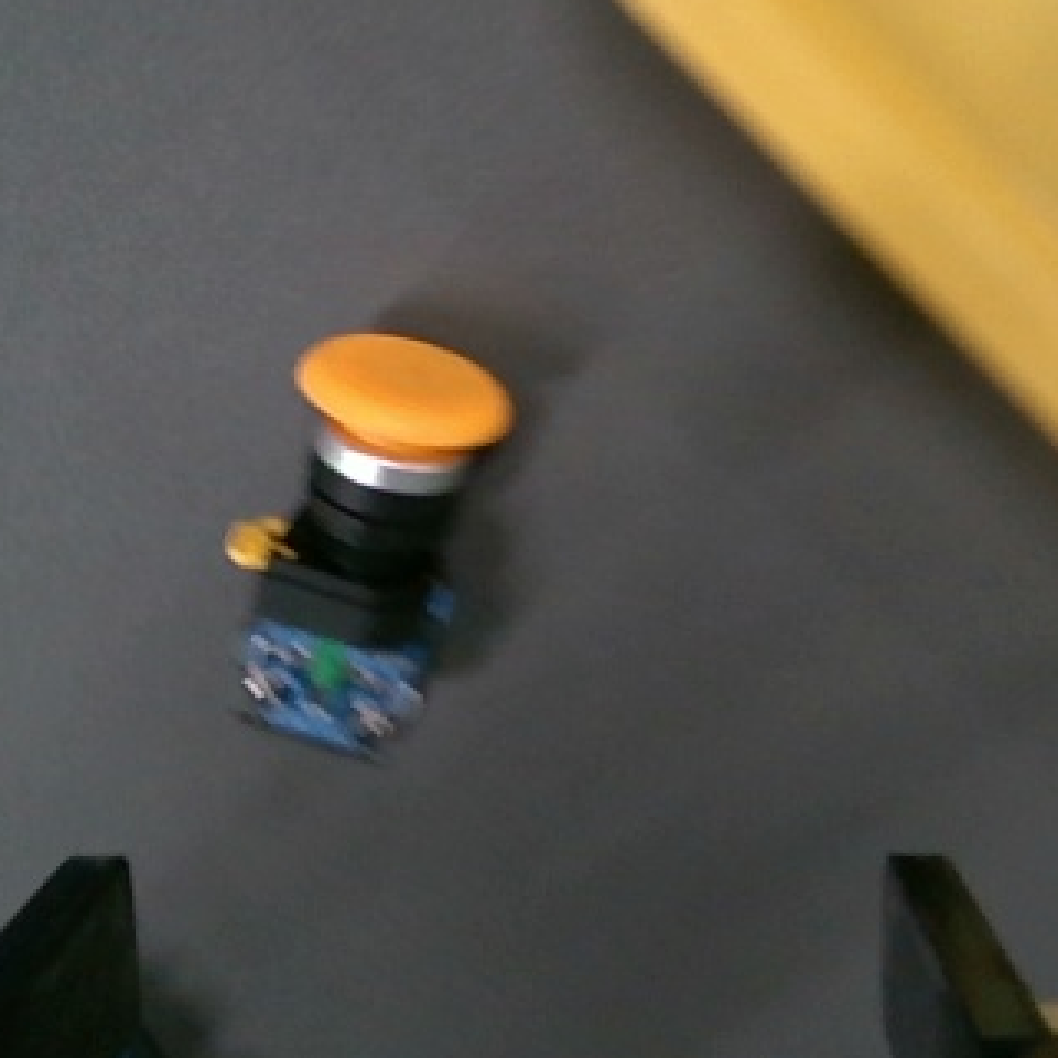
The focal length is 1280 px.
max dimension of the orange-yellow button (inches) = 1.4
